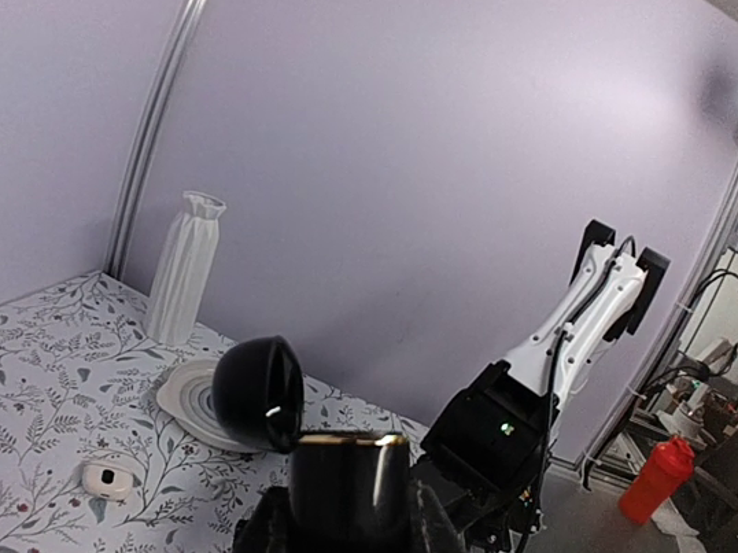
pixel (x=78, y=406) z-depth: 484 millimeters
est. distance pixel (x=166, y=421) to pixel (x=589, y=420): 741 millimeters
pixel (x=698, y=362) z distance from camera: 728 millimeters
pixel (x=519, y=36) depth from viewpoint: 665 millimeters
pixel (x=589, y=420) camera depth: 811 millimeters
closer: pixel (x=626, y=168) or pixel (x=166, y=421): pixel (x=166, y=421)
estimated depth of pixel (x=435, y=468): 312 millimeters
